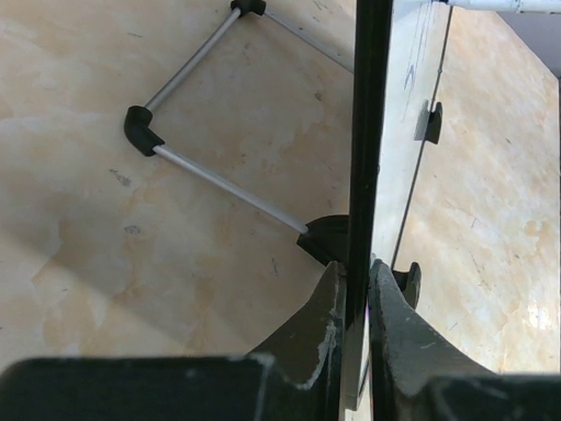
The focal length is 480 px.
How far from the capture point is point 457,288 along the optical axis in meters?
0.31

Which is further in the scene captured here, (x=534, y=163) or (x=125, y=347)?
(x=534, y=163)

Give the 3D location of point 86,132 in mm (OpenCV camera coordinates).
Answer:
(-85, -35, 227)

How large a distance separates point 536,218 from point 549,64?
434 millimetres

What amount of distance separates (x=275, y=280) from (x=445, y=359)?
0.17m

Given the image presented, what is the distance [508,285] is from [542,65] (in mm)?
465

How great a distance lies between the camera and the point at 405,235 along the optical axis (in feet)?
1.00

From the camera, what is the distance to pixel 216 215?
0.24 meters

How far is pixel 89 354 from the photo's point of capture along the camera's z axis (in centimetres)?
18.4

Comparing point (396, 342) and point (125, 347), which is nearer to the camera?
point (396, 342)

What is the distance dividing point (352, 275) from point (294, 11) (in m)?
0.29

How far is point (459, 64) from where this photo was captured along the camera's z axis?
19.11 inches

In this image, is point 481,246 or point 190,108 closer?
point 190,108

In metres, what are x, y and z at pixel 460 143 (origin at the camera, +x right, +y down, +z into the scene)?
(0.161, -0.060, 0.405)

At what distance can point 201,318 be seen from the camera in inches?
8.31

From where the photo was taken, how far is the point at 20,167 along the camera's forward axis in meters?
0.20

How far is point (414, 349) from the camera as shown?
0.266ft
